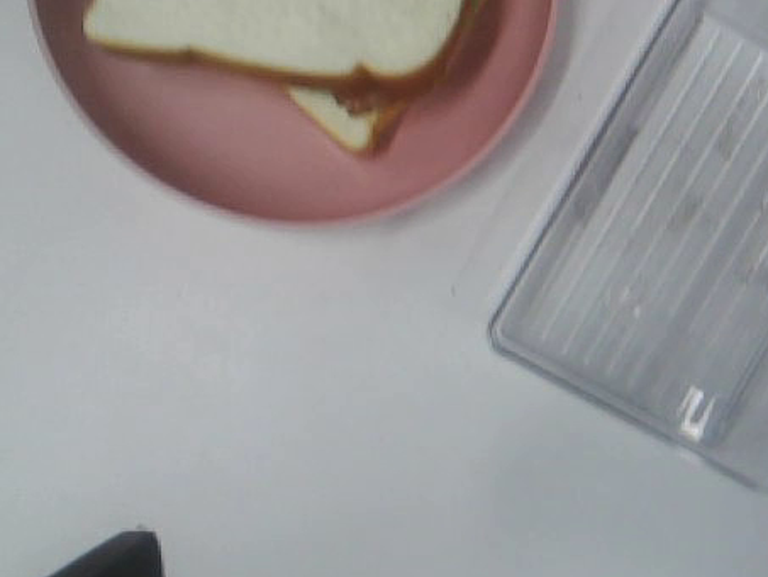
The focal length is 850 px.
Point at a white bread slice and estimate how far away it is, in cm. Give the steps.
Pixel: (312, 41)
Endpoints: (99, 42), (450, 42)
Span in pixels = 450 − 99 = 351 px
True span ≈ 12.8 cm
Depth = focal length × true span ÷ span in pixels = 850 × 12.8 ÷ 351 = 31.0 cm
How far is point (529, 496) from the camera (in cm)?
37.4
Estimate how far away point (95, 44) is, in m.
0.34
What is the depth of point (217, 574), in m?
0.37
